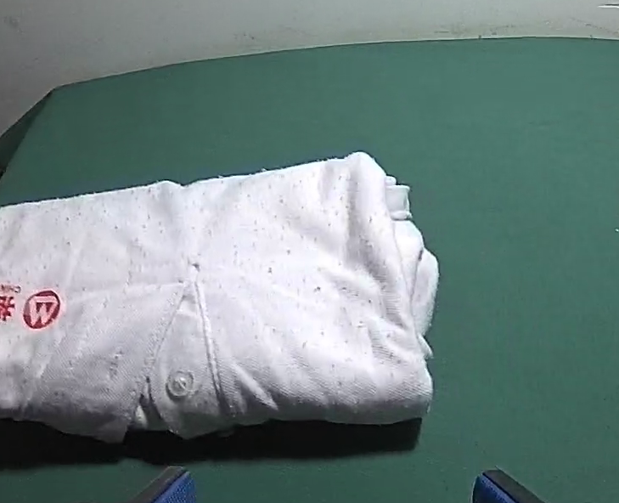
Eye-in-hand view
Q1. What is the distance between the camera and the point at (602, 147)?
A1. The depth is 425 mm.

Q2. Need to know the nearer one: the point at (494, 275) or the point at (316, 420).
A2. The point at (316, 420) is the nearer one.

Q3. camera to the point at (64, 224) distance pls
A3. The depth is 327 mm.

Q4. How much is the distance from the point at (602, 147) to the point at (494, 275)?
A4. It comes to 166 mm.

